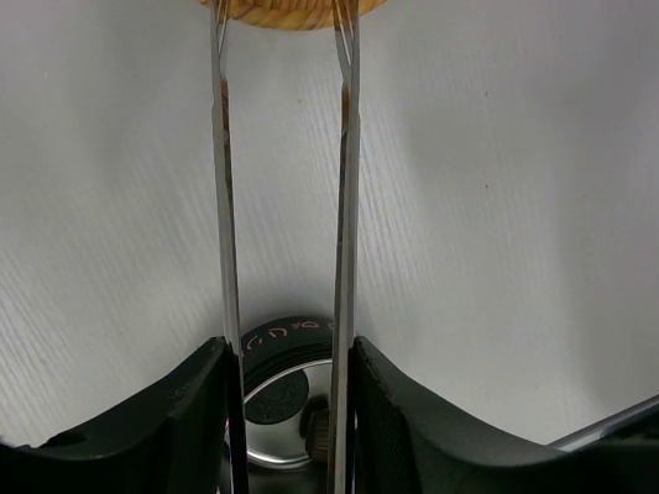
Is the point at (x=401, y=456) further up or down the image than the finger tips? down
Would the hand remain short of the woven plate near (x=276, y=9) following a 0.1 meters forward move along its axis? yes
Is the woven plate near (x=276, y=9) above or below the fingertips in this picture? above
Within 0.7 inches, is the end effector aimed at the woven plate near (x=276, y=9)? no
